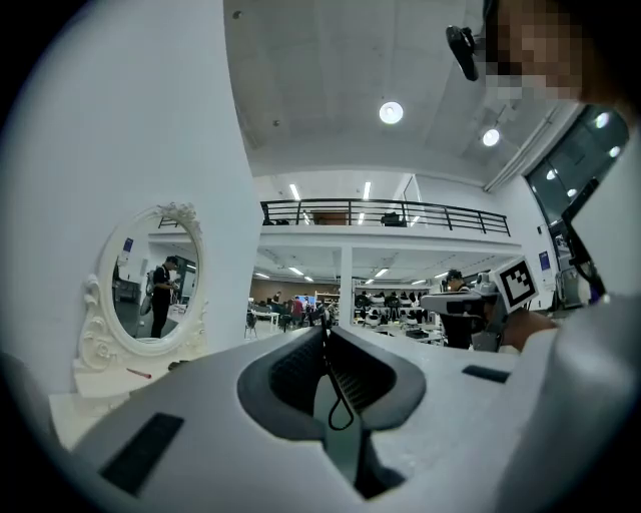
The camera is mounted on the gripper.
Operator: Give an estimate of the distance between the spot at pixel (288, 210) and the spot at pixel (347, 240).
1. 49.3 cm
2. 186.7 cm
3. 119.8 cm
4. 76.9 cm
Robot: 2.
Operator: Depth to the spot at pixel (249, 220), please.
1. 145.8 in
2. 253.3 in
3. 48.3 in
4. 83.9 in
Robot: 3.
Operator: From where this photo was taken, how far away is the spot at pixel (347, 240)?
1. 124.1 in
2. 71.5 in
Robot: 1.
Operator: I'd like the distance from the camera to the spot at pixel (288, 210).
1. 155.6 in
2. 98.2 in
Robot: 1.
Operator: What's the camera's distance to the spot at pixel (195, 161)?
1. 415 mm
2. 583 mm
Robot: 2.
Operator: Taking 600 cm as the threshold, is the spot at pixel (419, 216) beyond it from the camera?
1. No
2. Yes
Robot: 1.
